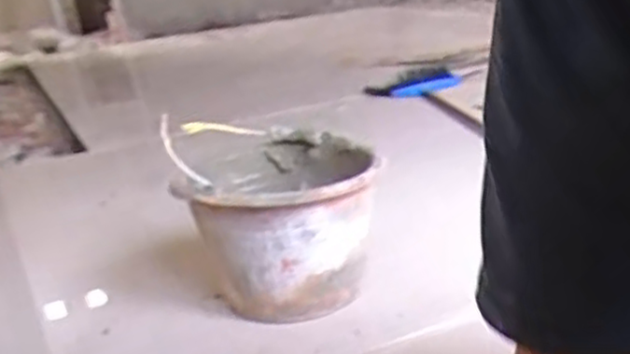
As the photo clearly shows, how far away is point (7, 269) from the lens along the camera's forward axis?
5.342 ft

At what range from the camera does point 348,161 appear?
1120 millimetres

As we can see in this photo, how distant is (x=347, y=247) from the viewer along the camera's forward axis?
935mm

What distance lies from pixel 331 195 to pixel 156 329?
333mm

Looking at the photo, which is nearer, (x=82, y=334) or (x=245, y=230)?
(x=245, y=230)

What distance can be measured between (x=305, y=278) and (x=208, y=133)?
28.9 cm

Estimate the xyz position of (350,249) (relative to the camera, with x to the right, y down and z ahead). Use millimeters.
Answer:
(46, 92, 938)

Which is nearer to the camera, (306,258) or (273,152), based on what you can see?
(306,258)

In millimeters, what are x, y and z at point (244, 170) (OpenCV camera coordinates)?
(-102, -9, 1112)

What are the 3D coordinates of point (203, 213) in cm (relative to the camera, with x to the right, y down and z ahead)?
(-13.5, 4.6, 92.9)

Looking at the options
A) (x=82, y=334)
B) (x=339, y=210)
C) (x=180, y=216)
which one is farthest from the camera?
(x=180, y=216)

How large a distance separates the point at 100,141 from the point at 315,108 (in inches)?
27.58

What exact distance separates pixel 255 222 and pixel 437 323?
0.255 metres

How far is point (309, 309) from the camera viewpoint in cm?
96.6

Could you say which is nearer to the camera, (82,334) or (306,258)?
(306,258)

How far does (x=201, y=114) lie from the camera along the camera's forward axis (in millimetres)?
2510

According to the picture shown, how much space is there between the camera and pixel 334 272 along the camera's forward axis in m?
0.947

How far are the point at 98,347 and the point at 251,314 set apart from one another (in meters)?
0.210

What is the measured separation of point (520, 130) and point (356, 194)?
656mm

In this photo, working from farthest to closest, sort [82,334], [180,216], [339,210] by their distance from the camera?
[180,216] > [82,334] > [339,210]

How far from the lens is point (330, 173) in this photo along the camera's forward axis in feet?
3.700

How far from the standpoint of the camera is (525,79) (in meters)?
0.238

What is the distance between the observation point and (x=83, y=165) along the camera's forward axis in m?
2.111
